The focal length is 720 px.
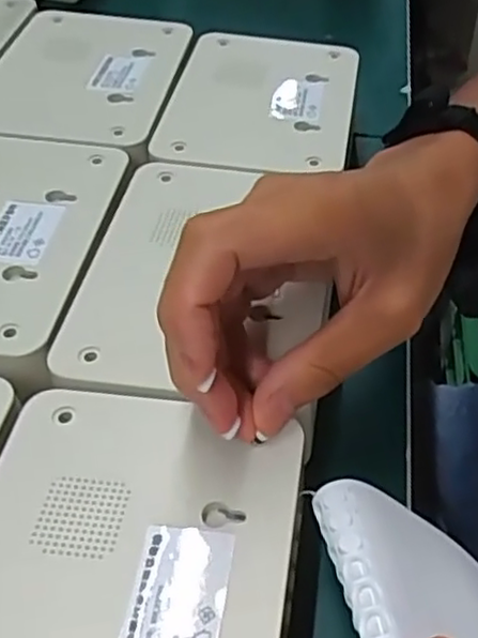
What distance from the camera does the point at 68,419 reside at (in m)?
0.271

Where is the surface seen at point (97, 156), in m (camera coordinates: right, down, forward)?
(-0.070, -0.082, 0.375)

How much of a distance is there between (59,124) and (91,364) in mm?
157

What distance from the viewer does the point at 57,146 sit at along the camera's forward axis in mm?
382

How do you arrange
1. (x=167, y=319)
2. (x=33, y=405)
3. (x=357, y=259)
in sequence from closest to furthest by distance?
(x=167, y=319)
(x=357, y=259)
(x=33, y=405)

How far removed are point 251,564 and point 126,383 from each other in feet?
0.280

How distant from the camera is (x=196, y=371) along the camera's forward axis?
0.713 ft

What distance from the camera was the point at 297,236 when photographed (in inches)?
8.72

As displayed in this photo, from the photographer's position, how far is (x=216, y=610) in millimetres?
222

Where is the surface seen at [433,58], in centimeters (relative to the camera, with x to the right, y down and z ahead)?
(42.7, -57.2, 152.2)

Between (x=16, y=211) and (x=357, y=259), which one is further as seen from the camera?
(x=16, y=211)

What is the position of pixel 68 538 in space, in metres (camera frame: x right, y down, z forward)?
(-0.053, 0.070, 0.239)

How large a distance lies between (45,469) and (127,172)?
168 millimetres

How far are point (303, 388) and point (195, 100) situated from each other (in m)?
0.212

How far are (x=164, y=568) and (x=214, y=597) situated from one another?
18 millimetres

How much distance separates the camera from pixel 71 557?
235mm

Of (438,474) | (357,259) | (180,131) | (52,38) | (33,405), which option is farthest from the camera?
(438,474)

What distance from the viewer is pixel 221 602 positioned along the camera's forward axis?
0.734 feet

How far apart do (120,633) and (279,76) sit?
326 mm

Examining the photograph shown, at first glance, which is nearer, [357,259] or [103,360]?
[357,259]

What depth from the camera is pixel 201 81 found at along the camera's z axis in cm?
40.9

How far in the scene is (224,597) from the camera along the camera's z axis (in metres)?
0.224

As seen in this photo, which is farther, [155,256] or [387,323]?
[155,256]
